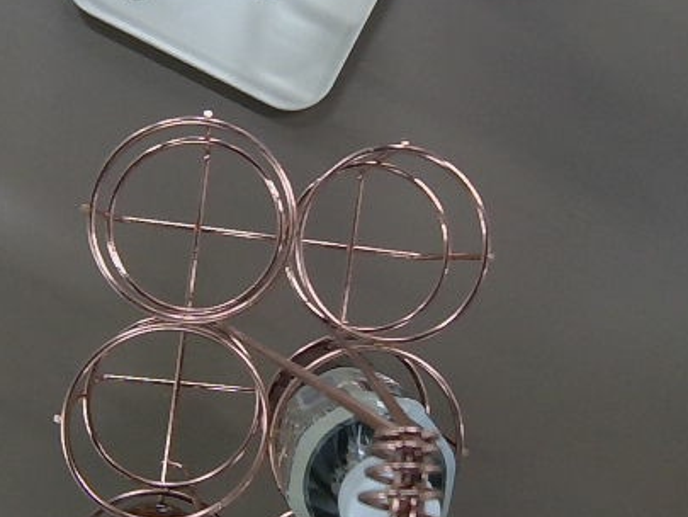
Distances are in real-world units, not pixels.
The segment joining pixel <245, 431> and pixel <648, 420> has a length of 29 centimetres.
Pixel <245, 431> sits 55 centimetres from the camera.
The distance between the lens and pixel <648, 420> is 58 centimetres.
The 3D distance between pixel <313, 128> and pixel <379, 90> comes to 6 centimetres.
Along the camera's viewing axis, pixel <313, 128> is 60 centimetres out.
